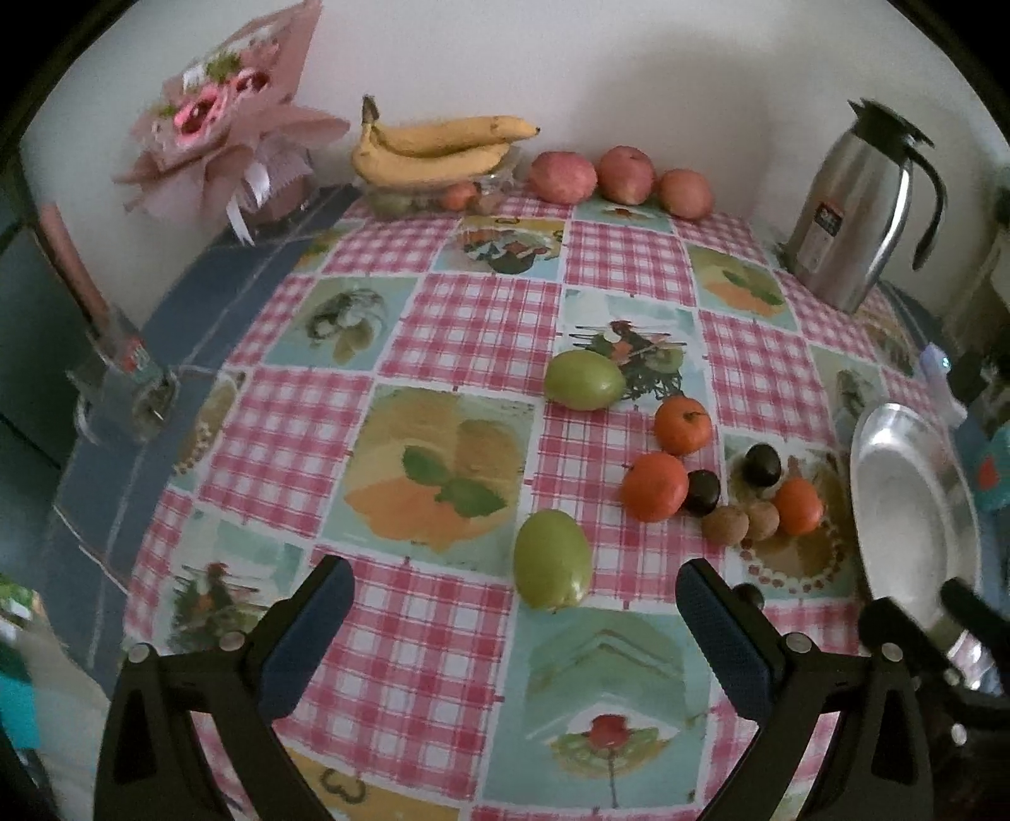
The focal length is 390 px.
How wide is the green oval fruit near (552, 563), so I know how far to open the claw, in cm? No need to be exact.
To fit around the green oval fruit near (552, 563), the fingers should spread 4 cm.

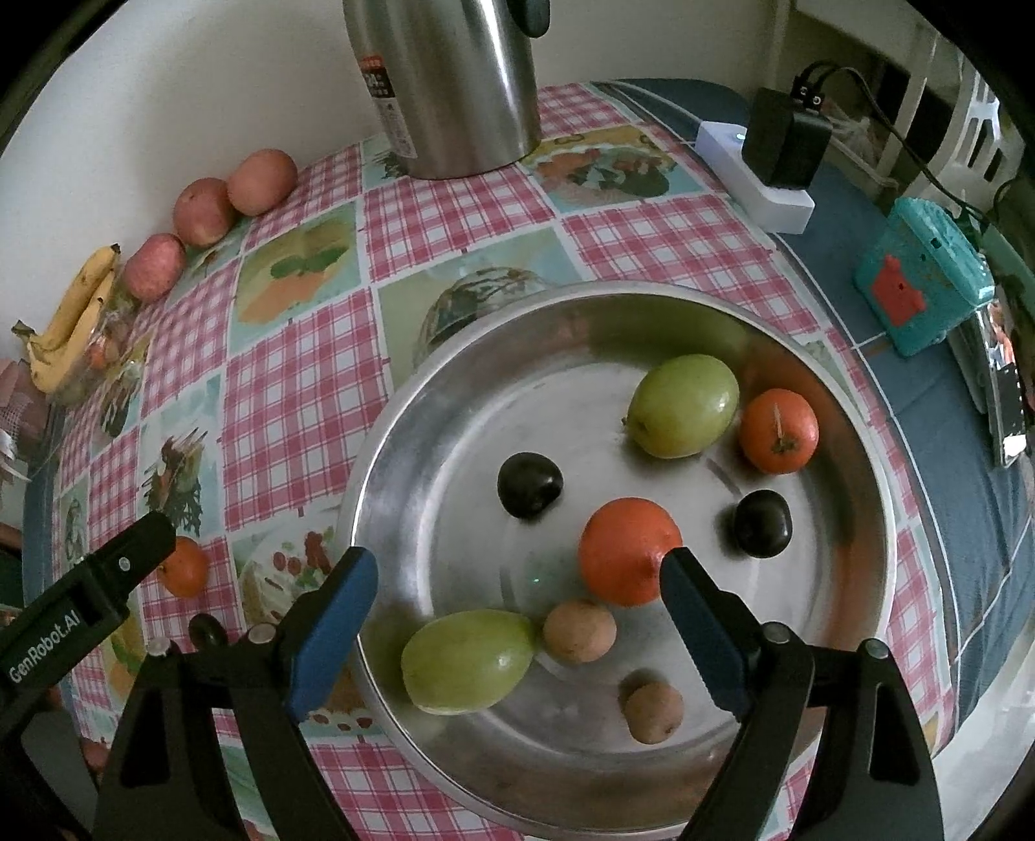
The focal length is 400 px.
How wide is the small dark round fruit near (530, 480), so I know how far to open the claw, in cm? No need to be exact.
To fit around the small dark round fruit near (530, 480), the fingers should spread 3 cm.

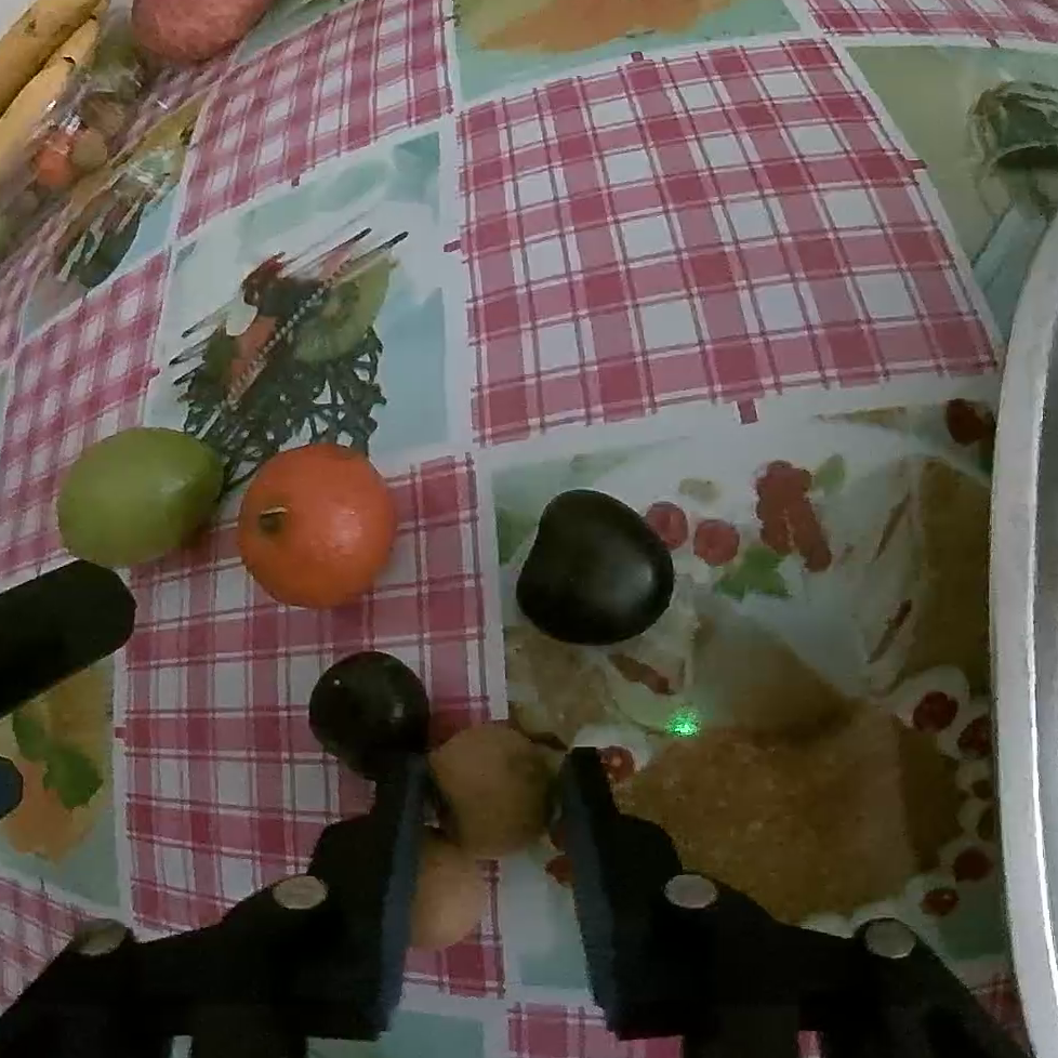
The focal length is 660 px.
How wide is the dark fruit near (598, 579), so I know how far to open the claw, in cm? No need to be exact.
To fit around the dark fruit near (598, 579), the fingers should spread 3 cm.

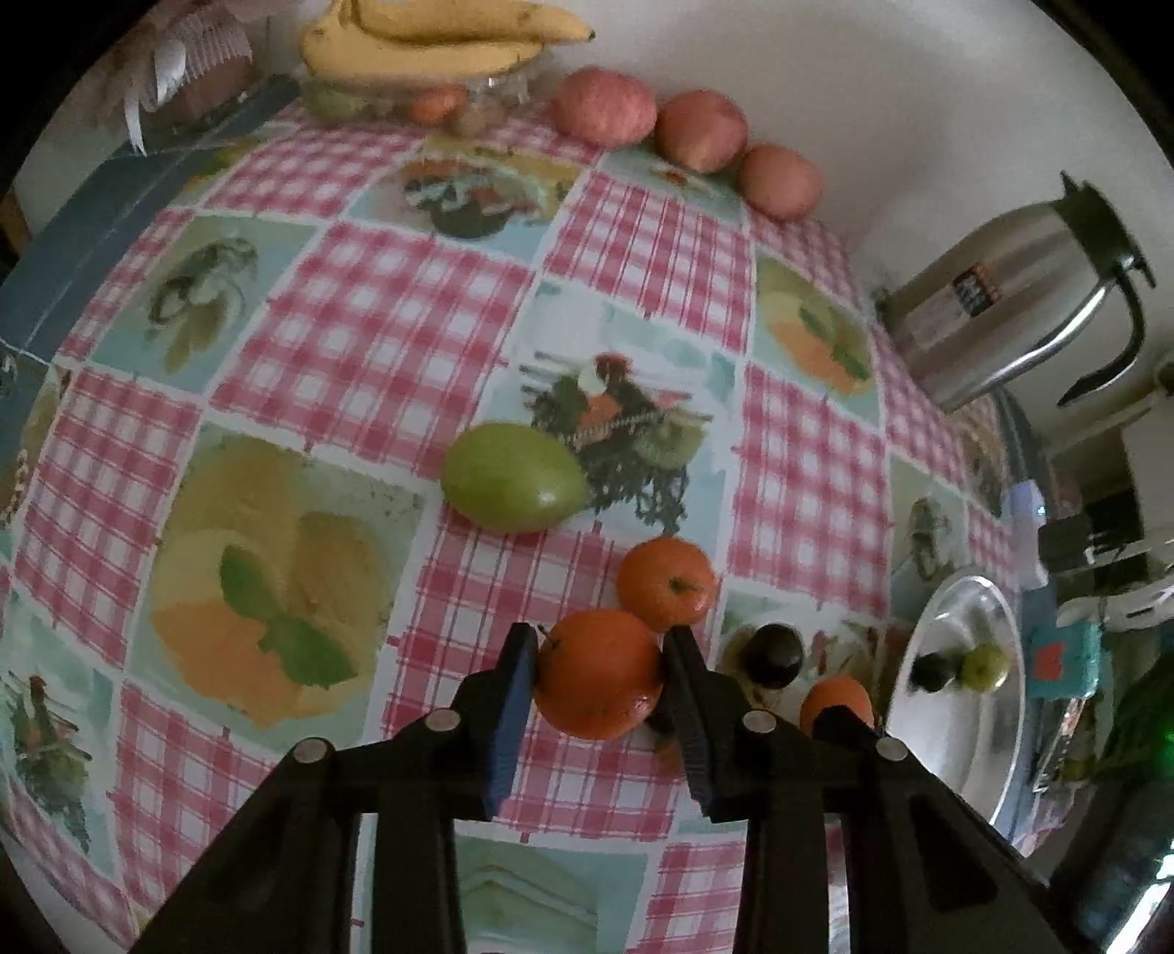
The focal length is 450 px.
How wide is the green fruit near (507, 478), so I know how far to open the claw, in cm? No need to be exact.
To fit around the green fruit near (507, 478), the fingers should spread 4 cm.

